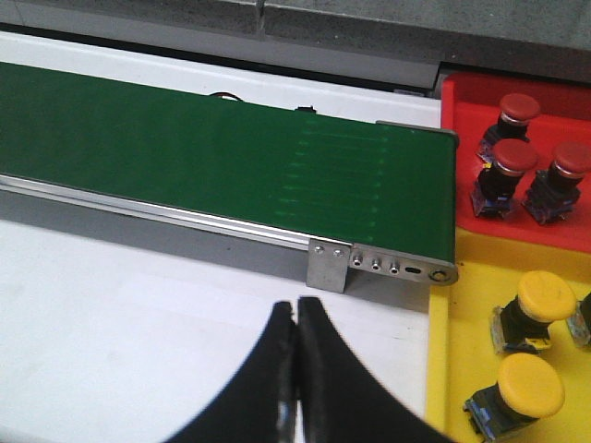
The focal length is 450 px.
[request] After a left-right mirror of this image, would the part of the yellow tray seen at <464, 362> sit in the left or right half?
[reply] left
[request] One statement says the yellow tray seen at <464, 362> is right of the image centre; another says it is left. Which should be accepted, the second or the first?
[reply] the first
